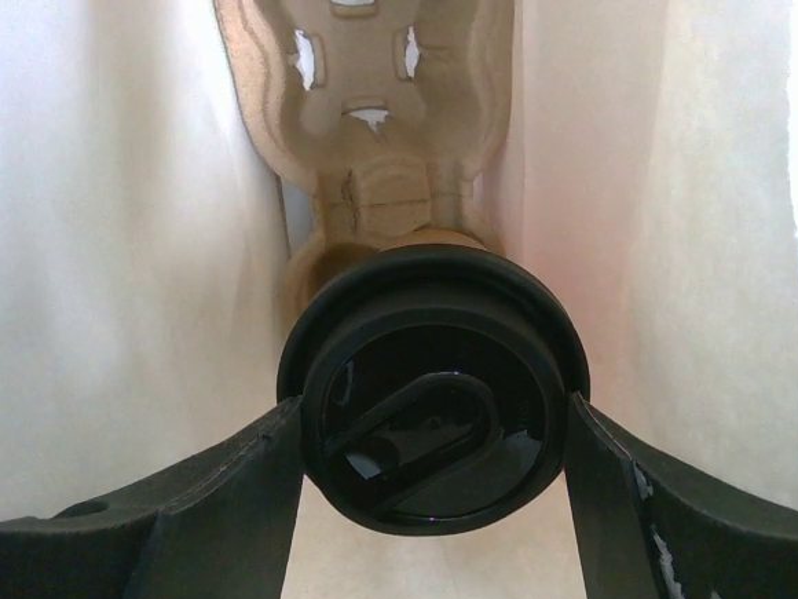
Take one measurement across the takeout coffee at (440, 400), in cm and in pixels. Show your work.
Physical size ≈ 8.1 cm
Opposite edges: (385, 254), (487, 524)
Size in the image = √((487 − 385)² + (524 − 254)²) = 289 px
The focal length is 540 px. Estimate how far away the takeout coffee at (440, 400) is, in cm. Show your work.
Depth = focal length × physical size ÷ size in the image = 540 × 8.1 ÷ 289 = 15.1 cm
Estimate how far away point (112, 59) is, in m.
0.196
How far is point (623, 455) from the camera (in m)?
0.099
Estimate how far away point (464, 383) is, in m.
0.139
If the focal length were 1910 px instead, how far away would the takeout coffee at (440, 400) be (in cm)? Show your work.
Depth = focal length × physical size ÷ size in the image = 1910 × 8.1 ÷ 289 = 53.5 cm
